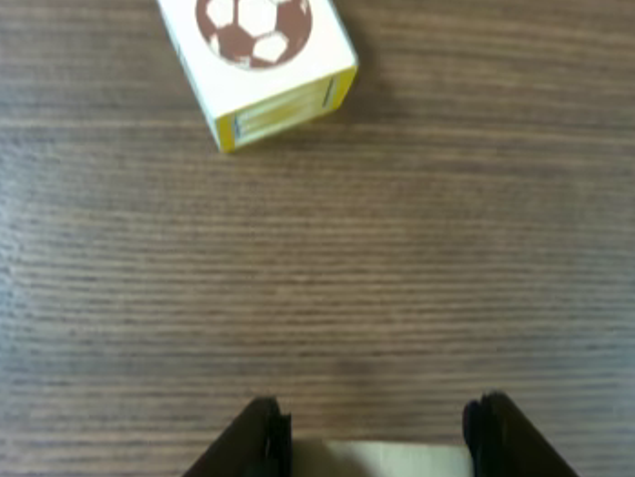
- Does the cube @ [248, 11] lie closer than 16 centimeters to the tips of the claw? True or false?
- true
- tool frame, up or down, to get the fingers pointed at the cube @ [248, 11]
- up
